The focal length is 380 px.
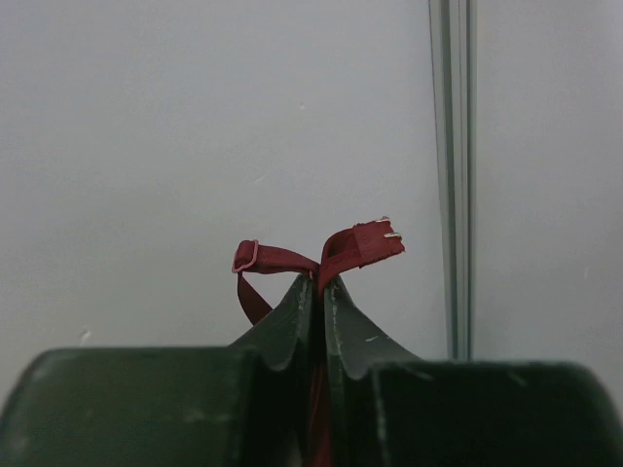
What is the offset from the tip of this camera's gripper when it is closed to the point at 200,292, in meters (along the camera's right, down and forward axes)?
(-0.090, 0.025, 0.142)

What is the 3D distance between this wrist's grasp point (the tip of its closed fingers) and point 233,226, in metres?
0.157

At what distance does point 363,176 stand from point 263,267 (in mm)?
193

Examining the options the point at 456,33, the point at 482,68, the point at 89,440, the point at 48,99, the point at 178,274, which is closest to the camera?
the point at 89,440

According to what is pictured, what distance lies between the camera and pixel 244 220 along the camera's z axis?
0.959 ft

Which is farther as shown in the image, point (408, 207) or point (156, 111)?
point (408, 207)

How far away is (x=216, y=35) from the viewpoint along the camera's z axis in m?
0.252

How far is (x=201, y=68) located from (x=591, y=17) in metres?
0.291

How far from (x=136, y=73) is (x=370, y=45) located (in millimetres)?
175

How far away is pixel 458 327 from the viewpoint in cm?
52.3

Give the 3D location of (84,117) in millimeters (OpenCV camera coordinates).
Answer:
(-147, -74, 238)

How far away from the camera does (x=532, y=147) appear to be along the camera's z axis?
1.167ft

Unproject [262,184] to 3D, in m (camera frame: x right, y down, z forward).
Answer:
(-0.041, -0.038, 0.292)

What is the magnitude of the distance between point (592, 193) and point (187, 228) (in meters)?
0.356

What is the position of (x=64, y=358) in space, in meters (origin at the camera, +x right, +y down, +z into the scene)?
(-0.023, 0.011, 0.034)

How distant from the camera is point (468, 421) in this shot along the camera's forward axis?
0.098ft

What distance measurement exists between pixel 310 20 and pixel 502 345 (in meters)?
0.468

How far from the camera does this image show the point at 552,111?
0.330 m

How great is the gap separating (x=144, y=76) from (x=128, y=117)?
0.092ft

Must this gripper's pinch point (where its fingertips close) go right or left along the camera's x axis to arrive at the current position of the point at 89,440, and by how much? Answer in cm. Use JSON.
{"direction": "left", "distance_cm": 1.9}

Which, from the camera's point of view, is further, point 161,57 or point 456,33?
point 456,33

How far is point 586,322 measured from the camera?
420 mm

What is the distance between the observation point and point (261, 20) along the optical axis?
0.260 m

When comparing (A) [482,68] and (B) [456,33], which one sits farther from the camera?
(A) [482,68]

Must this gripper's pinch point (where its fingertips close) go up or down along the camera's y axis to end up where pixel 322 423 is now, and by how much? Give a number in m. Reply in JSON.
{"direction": "down", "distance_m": 0.032}

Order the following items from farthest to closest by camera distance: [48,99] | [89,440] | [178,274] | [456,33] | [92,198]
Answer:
[456,33] > [178,274] > [92,198] > [48,99] > [89,440]

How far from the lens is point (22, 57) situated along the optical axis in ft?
0.716
